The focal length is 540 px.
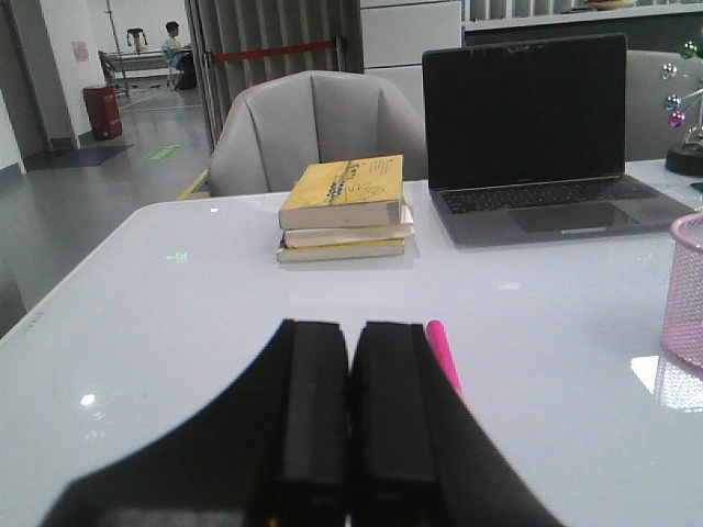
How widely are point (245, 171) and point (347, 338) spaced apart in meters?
0.699

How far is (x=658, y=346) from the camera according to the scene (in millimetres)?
434

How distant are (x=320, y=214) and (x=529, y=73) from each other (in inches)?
15.99

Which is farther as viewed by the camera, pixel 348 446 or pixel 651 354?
pixel 651 354

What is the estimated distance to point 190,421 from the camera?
0.078m

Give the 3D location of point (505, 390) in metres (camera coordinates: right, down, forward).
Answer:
(0.113, 0.112, 0.399)

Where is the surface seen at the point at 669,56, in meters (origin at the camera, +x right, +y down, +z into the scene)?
(0.625, -0.360, 1.071)

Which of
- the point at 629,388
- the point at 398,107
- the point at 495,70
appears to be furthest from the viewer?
the point at 398,107

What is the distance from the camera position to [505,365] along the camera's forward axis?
1.400 feet

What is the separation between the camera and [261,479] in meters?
0.067

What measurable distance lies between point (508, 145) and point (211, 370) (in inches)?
22.45

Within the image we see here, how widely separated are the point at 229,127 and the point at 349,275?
638mm

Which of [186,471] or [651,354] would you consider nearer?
[186,471]

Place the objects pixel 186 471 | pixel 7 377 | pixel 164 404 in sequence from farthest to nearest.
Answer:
pixel 7 377 > pixel 164 404 > pixel 186 471

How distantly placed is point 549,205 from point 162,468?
28.53 inches

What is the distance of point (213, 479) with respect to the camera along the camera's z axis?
6.6cm

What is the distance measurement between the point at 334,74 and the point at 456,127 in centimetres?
48.1

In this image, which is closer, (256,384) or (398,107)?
(256,384)

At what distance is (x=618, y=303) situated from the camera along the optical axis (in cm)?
49.9

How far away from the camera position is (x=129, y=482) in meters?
0.063

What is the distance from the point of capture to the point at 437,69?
0.797 metres

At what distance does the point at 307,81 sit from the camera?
1188 mm

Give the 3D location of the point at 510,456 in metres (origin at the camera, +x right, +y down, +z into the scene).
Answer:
(0.099, 0.137, 0.341)
